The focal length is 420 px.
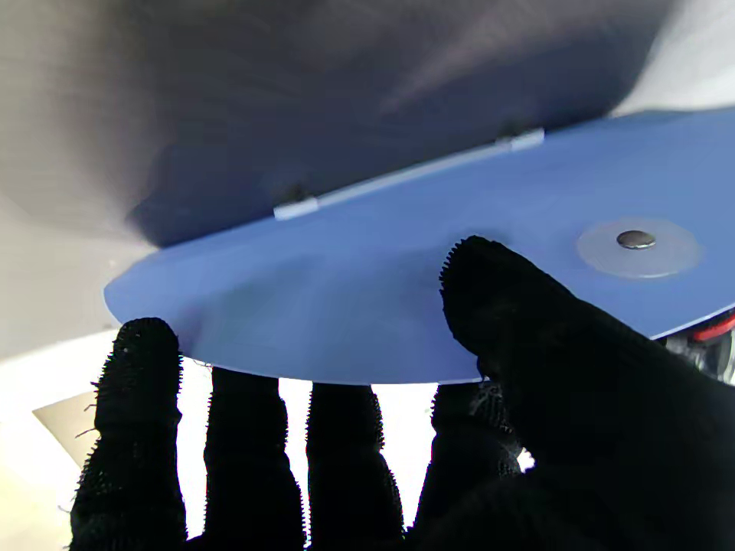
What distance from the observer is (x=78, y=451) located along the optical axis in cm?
44.8

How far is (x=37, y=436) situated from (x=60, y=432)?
0.070 feet

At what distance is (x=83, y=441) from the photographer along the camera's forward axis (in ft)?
1.488

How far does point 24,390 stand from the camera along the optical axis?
435 millimetres

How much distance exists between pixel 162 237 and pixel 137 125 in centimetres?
9.9

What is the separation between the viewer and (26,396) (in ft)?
1.427

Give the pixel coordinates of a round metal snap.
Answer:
(636, 240)

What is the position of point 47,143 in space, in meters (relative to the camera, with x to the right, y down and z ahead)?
(-0.087, -0.036, 0.108)

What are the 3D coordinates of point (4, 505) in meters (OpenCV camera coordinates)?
(-0.372, 0.237, 0.402)

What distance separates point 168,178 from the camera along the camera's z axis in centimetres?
14.8

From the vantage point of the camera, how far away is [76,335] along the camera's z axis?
1.210ft

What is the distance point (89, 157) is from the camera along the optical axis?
0.120 metres

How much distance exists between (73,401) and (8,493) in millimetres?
103

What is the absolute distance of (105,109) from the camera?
103 mm

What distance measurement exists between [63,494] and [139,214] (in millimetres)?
431
